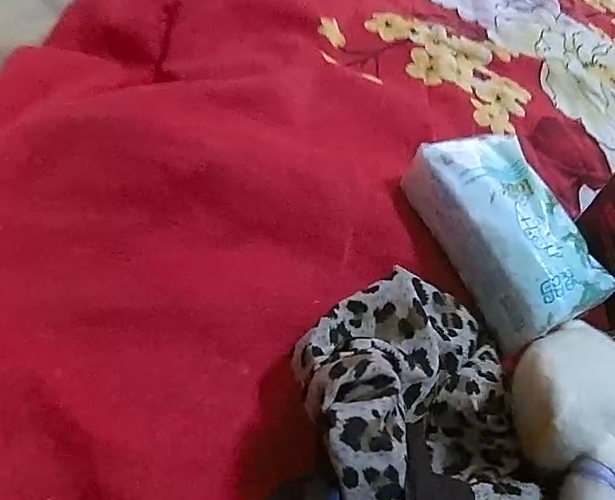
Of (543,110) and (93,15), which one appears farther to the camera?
(543,110)

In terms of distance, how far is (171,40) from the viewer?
214 millimetres

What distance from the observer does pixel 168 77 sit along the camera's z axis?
0.203 m

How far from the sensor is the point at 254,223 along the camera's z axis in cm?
15.8

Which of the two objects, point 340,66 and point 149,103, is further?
point 340,66

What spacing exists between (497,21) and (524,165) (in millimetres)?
191

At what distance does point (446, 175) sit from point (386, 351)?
0.070 m

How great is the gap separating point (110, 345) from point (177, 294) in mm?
25

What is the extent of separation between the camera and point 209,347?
13.7 centimetres

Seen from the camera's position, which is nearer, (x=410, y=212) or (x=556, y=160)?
(x=410, y=212)

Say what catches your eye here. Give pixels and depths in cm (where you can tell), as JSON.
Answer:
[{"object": "cream plush bear", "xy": [580, 402], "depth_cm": 10.9}, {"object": "pale blue tissue pack", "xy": [500, 234], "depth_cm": 14.6}, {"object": "leopard-print fabric", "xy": [404, 362]}, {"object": "red floral blanket", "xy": [77, 234], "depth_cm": 14.9}]

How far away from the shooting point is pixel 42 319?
0.133 metres

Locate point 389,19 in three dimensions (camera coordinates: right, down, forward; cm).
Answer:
(4.1, -12.9, 24.9)

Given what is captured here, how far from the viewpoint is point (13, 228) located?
5.71 inches

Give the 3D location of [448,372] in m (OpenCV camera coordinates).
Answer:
(0.038, 0.033, 0.125)

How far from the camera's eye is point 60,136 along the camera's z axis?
0.535 ft

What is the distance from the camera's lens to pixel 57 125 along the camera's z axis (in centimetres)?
16.5

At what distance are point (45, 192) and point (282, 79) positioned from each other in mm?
103
